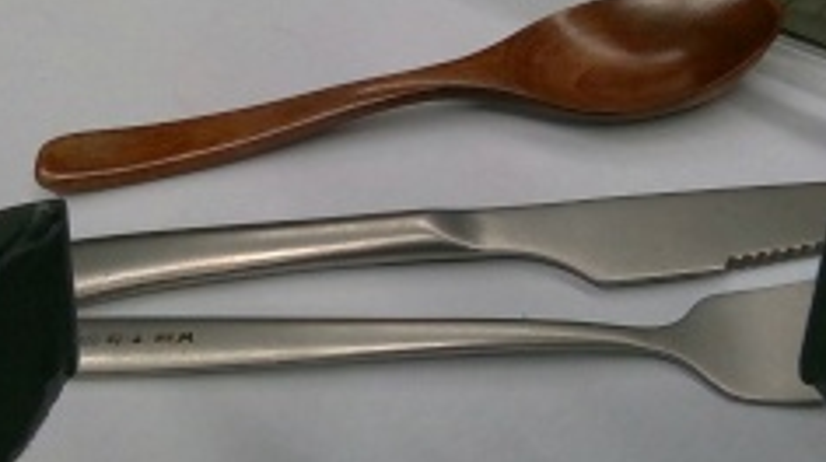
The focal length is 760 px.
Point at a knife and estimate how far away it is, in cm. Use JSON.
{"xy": [687, 232], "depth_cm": 15.6}
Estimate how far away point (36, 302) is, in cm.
7.6
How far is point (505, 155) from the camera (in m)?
0.179
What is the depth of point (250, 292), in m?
0.163
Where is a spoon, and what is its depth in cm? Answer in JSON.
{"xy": [631, 54], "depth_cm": 17.9}
